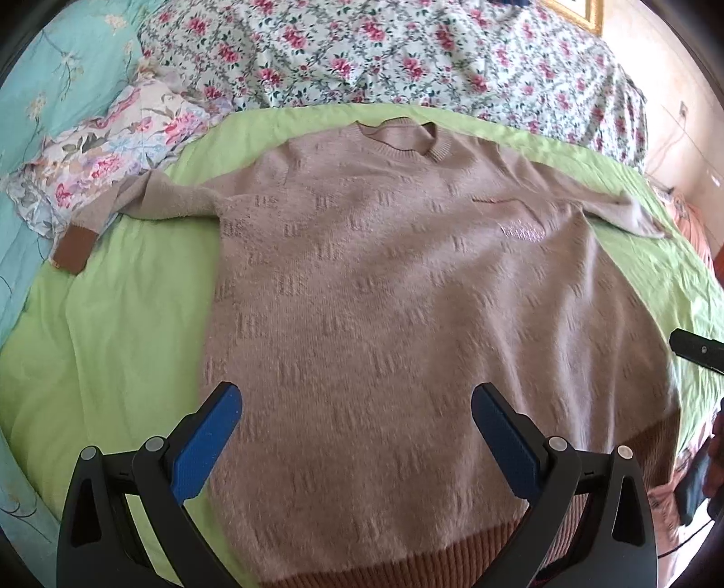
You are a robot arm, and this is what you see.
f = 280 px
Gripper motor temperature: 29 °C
Quick one: the spot at pixel (344, 89) nearer the lens than the spot at pixel (526, 173)?
No.
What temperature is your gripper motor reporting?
29 °C
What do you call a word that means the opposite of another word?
It is called an antonym.
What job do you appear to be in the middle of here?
I seem to be handling a piece of clothing spread out on a bed, perhaps to fold it.
Please identify which of the spot at pixel (316, 475) and the sweater at (407, 317) is nearest the camera.
That's the spot at pixel (316, 475).
How far does the spot at pixel (553, 263) lie from the point of view of this shot?
Close to 27 centimeters.
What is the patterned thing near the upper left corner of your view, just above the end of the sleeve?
It is a pale pillow with a pink floral pattern and a ruffled edge.
Is the spot at pixel (282, 506) in front of the spot at pixel (398, 287), as seen from the camera?
Yes.
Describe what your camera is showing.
A brown knitted sweater lies spread out on a bed with a green sheet, with floral fabric behind it and two black gripper jaws with blue pads in front.
